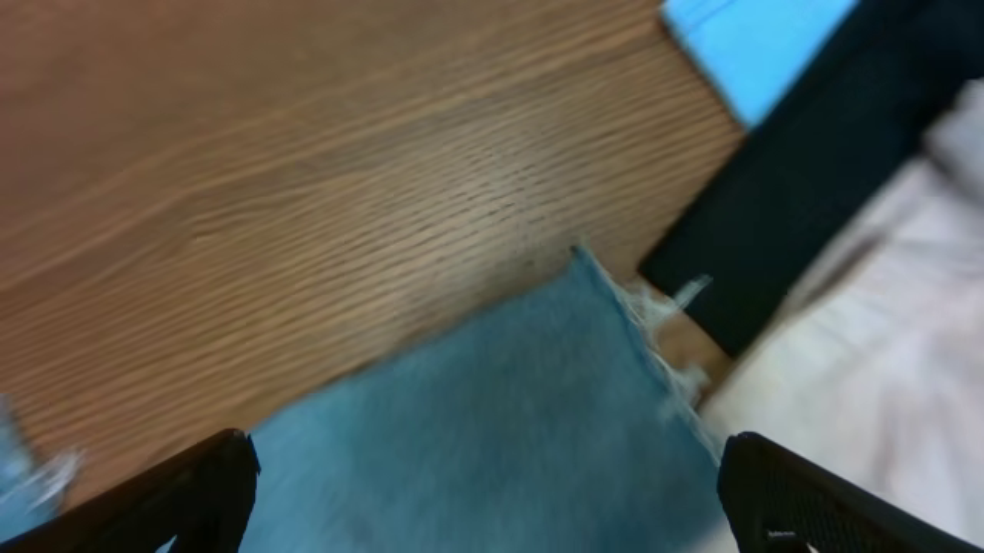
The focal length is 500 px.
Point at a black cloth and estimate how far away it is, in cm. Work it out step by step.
Position in the image: (811, 163)
Opposite edges: (776, 108), (874, 192)
Span in pixels = √((874 − 776)² + (192 − 108)²) = 129 px
True span ≈ 5.0 cm
Distance = focal length × true span / span in pixels = 500 × 5.0 / 129 = 19.4 cm
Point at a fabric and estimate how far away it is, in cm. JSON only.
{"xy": [508, 443], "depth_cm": 21.8}
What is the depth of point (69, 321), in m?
0.231
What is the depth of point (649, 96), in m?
0.215
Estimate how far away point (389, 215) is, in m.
0.222
